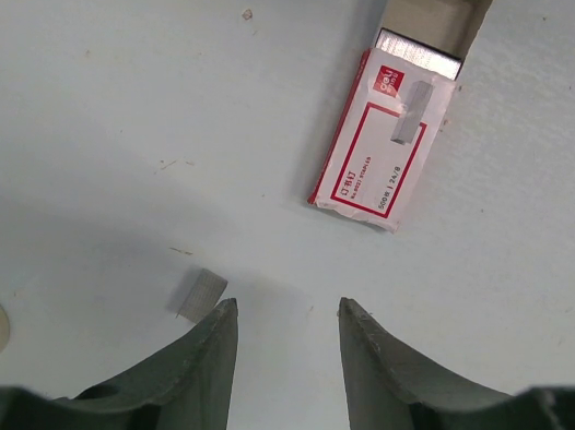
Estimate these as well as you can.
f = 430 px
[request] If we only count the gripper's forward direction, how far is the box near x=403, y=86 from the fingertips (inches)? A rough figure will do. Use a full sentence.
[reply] Counting only the direction the gripper points, the box near x=403, y=86 is ahead of the jaw tips by 3 inches.
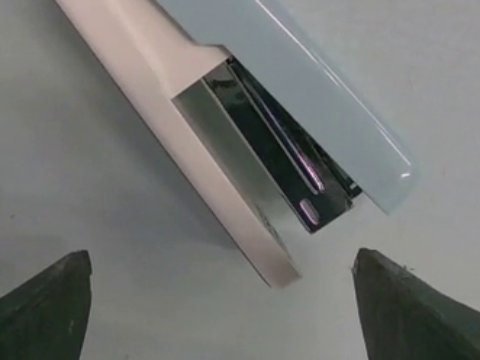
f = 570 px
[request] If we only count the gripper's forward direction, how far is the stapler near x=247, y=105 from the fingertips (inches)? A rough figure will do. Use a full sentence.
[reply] Counting only the direction the gripper points, the stapler near x=247, y=105 is ahead of the jaw tips by 1 inch.
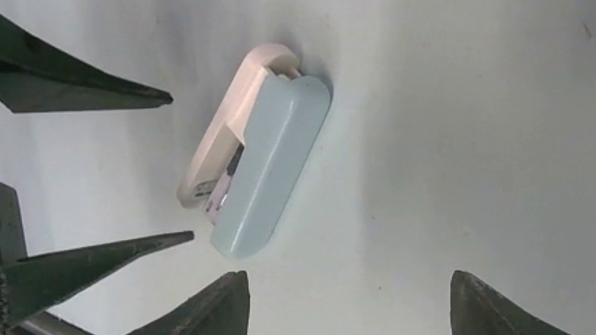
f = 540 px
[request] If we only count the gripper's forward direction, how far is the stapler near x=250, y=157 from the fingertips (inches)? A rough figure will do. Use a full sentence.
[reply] Counting only the direction the gripper points, the stapler near x=250, y=157 is ahead of the jaw tips by 4 inches.
